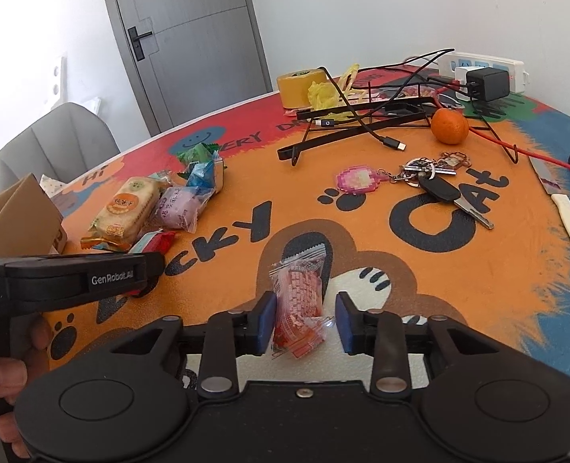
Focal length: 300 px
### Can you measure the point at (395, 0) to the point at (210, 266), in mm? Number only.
802

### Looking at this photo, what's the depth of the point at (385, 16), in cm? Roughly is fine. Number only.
65

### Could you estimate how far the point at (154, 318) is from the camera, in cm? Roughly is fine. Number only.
19

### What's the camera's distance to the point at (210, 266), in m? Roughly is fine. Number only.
0.22

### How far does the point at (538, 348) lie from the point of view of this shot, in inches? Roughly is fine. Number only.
4

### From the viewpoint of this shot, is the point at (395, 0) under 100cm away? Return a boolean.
True

